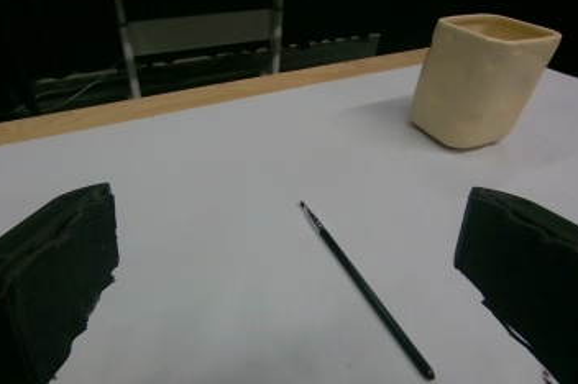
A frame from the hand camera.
Please work out how wide the cup is. No need to be exact.
Approximately 4 inches
What's the depth to the cup? No need to be exact.
Approximately 12 inches
